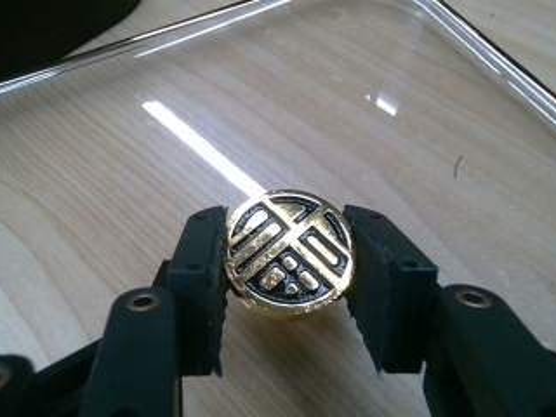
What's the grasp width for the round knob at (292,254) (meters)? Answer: 0.028
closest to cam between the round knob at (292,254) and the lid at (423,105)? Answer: round knob
